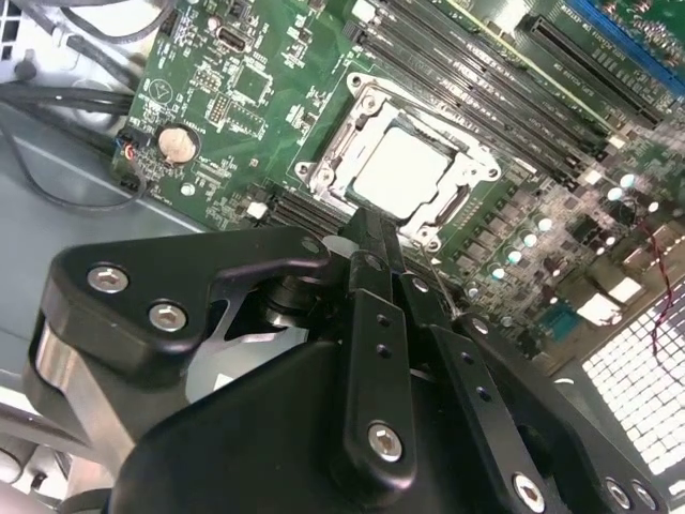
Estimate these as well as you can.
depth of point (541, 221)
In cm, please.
Approx. 25.4 cm.

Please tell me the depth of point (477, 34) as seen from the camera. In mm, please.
Approx. 210 mm.

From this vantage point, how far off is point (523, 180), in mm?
Approx. 250 mm.

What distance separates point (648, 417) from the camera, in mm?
Approx. 223 mm.

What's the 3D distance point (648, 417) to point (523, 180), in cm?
Approx. 14.4 cm.

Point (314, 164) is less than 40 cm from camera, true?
Yes.

